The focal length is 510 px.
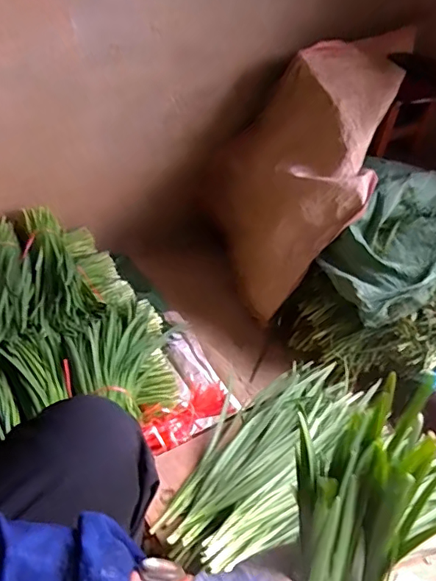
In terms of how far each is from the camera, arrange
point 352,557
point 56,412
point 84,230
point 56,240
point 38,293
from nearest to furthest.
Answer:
point 352,557 < point 56,412 < point 38,293 < point 56,240 < point 84,230

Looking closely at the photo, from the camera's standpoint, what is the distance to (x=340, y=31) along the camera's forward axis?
1452mm

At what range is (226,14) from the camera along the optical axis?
4.434 ft

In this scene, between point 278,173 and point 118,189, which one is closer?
point 278,173

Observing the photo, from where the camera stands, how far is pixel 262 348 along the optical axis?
4.426ft

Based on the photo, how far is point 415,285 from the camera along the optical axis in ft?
3.634

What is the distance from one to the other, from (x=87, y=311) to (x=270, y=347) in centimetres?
49.3

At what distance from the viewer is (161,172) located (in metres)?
1.539

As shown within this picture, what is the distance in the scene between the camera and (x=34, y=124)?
128.6 centimetres

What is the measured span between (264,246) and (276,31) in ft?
1.826

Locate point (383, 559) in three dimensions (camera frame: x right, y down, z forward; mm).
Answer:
(120, 195, 365)

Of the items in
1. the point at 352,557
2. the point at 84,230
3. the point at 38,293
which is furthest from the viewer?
the point at 84,230

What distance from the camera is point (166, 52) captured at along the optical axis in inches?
52.37

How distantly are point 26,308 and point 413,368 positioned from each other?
0.856m

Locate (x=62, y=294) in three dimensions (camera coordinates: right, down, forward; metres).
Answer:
(-0.328, 0.010, 1.078)

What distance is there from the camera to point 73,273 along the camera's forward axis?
115.4cm

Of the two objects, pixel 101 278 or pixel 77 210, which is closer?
pixel 101 278

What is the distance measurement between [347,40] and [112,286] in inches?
36.22

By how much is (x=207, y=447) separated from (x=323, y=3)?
116.8 cm

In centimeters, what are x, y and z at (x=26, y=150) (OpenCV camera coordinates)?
(-49.4, -35.9, 133.8)

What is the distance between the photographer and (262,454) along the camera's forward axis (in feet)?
2.407

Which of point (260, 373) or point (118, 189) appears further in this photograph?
point (118, 189)

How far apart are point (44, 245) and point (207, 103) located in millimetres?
614
